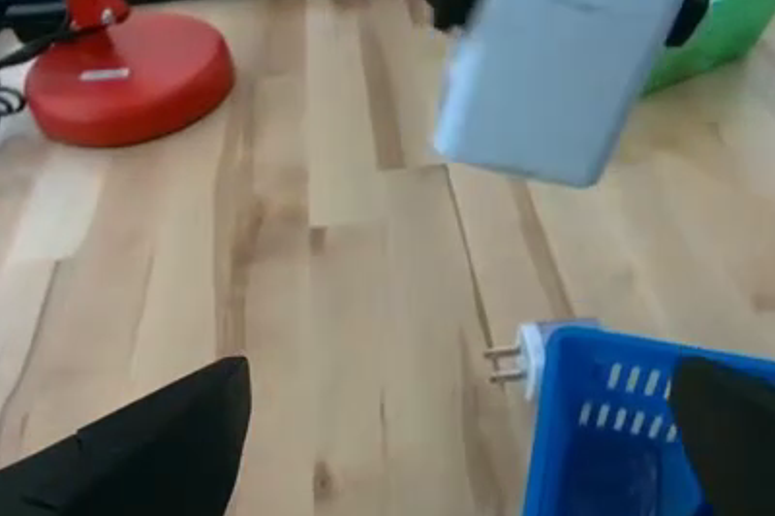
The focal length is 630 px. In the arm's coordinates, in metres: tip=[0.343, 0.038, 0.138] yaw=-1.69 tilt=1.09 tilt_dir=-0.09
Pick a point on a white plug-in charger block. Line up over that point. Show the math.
White plug-in charger block: pixel (560, 43)
Where the gripper would land: below the image
Gap right in the image ≈ 0.020 m
Gap up in the image ≈ 0.049 m
Image right, in the arm's axes = (cos(yaw), sin(yaw)) = (cos(-1.69), sin(-1.69)) = (-0.119, -0.993)
Image up, in the arm's axes = (-sin(yaw), cos(yaw)) = (0.993, -0.119)
Move = gap right × image right + gap up × image up = 0.020 × (-0.119, -0.993) + 0.049 × (0.993, -0.119) = (0.046, -0.026) m
Goal = tip + move = (0.343, 0.038) + (0.046, -0.026) = (0.389, 0.012) m
Length of the move = √(0.046² + (-0.026)²) = 0.053 m
Lined up before moving (within 0.02 m)? 0.053 ≥ 0.02, so no
